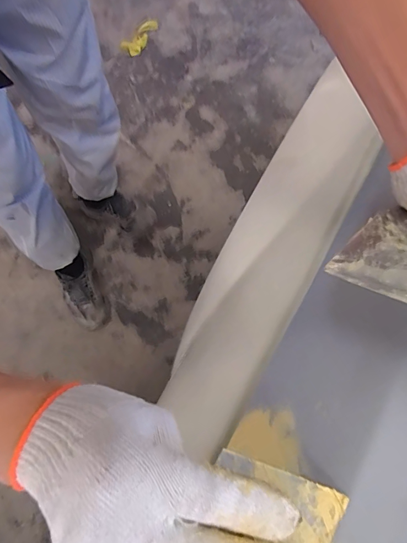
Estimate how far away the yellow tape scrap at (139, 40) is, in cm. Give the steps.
Edge pixels: (124, 51), (157, 21)
Real size ≈ 16.1 cm
Size in pixels = √((157 - 124)² + (51 - 21)²) = 45 px
Focal length ≈ 370 px
Depth = focal length × real size / size in pixels = 370 × 16.1 / 45 = 132.4 cm
